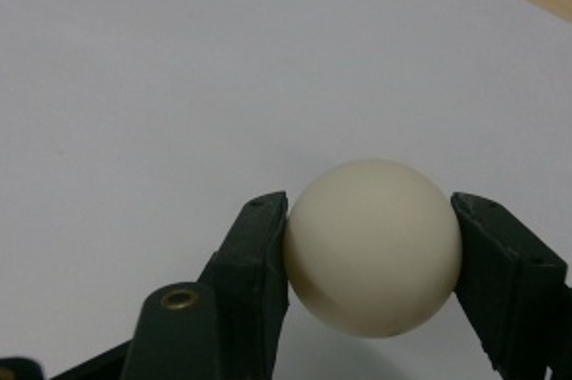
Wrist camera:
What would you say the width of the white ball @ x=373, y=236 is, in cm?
About 4 cm.

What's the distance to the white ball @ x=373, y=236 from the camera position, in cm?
About 8 cm.

